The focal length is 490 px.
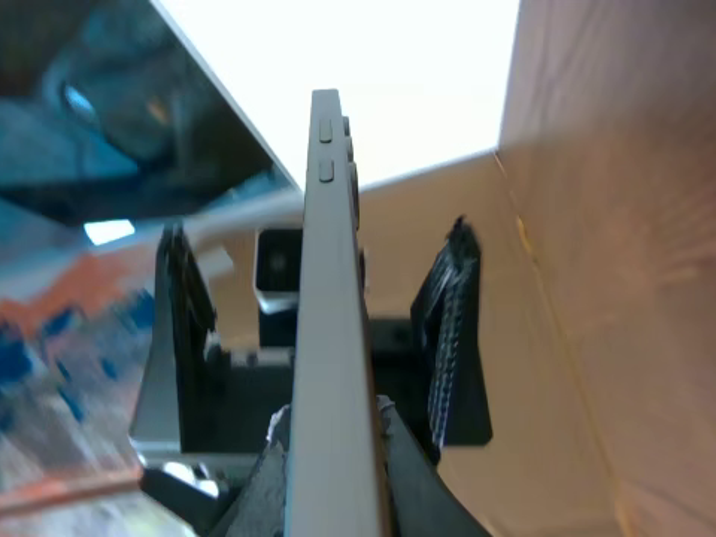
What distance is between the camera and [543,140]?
0.600 meters

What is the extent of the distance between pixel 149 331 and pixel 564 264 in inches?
27.81

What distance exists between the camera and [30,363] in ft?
2.943

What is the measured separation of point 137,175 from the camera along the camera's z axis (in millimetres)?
768

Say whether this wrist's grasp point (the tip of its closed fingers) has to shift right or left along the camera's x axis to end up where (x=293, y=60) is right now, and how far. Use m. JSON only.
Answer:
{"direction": "left", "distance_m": 0.070}

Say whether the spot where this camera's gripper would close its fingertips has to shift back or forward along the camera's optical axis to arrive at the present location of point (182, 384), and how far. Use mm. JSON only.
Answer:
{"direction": "forward", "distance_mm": 74}

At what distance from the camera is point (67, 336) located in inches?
35.51

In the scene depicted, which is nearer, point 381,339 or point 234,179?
point 381,339

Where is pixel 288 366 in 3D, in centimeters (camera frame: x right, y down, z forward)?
(-3.2, 4.4, 21.7)

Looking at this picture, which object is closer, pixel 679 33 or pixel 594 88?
pixel 679 33

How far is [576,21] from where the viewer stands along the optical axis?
42.5cm

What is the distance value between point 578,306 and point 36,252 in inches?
39.22

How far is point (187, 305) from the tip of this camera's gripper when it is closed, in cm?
8.9

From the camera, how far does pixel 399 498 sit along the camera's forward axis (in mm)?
63

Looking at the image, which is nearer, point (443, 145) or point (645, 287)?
point (645, 287)

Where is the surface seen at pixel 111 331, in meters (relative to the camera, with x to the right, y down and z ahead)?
(-0.472, 0.121, 0.890)

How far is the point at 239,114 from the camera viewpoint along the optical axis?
2.188 feet

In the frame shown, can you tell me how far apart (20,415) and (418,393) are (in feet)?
3.167

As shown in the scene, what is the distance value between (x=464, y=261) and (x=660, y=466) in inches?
19.51

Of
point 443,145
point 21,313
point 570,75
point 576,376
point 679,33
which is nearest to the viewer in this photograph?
point 679,33

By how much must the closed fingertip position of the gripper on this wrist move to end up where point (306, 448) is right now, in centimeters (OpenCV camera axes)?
(0.0, -1.0, -3.0)

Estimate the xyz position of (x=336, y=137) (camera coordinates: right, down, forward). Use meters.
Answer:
(-0.006, -0.037, 0.139)

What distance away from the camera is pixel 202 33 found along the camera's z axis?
0.500 m

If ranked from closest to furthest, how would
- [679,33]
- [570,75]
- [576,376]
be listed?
[679,33], [570,75], [576,376]

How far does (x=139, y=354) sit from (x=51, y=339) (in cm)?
20.2

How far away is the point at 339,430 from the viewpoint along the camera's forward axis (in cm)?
6.7

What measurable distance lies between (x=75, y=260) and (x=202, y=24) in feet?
2.182
